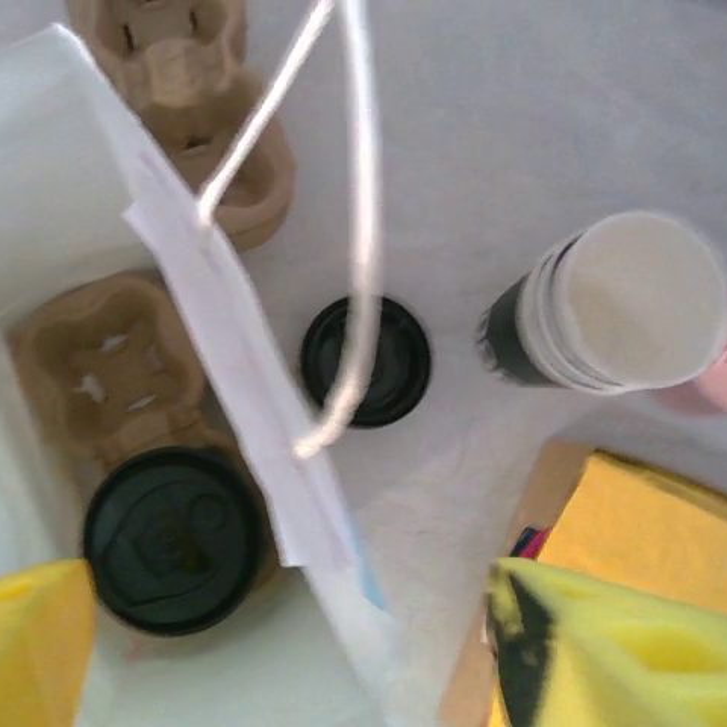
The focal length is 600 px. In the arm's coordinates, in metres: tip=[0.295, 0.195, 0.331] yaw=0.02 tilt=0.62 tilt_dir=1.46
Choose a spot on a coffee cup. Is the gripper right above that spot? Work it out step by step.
Coffee cup: pixel (176, 536)
Where the gripper would land: (248, 503)
Offset right in the picture ≈ -0.034 m
Offset up in the picture ≈ -0.014 m
Picture right, in the arm's axes = (cos(yaw), sin(yaw)) = (cos(0.02), sin(0.02)) = (1.000, 0.020)
Picture up, in the arm's axes = (-sin(yaw), cos(yaw)) = (-0.020, 1.000)
Move = offset right × picture right + offset up × picture up = -0.034 × (1.000, 0.020) + (-0.014) × (-0.020, 1.000) = (-0.034, -0.015) m
Target = tip + move = (0.295, 0.195) + (-0.034, -0.015) = (0.261, 0.180) m
Distance to move = √((-0.034)² + (-0.015)²) = 0.037 m
Lined up (within 0.02 m)? 0.037 ≥ 0.02, so no
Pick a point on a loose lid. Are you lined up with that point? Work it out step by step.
Loose lid: pixel (397, 367)
Where the gripper would land: (248, 503)
Offset right in the picture ≈ 0.104 m
Offset up in the picture ≈ 0.083 m
Picture right, in the arm's axes = (cos(yaw), sin(yaw)) = (cos(0.02), sin(0.02)) = (1.000, 0.020)
Picture up, in the arm's axes = (-sin(yaw), cos(yaw)) = (-0.020, 1.000)
Move = offset right × picture right + offset up × picture up = 0.104 × (1.000, 0.020) + 0.083 × (-0.020, 1.000) = (0.102, 0.085) m
Target = tip + move = (0.295, 0.195) + (0.102, 0.085) = (0.397, 0.280) m
Distance to move = √(0.102² + 0.085²) = 0.133 m
Lined up (within 0.02 m)? 0.133 ≥ 0.02, so no
